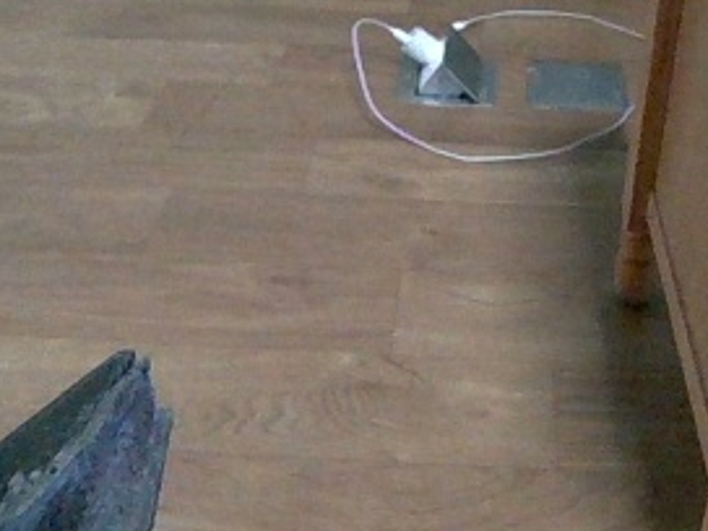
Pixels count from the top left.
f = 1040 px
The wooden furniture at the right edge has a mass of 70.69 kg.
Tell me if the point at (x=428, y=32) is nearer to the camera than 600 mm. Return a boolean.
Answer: False
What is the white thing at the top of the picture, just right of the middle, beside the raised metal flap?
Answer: It is a white plug or power adapter with a cable attached.
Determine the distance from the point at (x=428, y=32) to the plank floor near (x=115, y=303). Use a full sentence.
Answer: The point at (x=428, y=32) and the plank floor near (x=115, y=303) are 605 mm apart.
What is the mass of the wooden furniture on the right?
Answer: 70.69 kg
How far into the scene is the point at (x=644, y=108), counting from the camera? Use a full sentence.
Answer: The point at (x=644, y=108) sits 787 mm from the camera.
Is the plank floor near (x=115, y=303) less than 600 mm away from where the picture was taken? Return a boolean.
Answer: False
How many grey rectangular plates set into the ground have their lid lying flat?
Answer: Just one
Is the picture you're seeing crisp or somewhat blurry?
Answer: Somewhat blurry and grainy
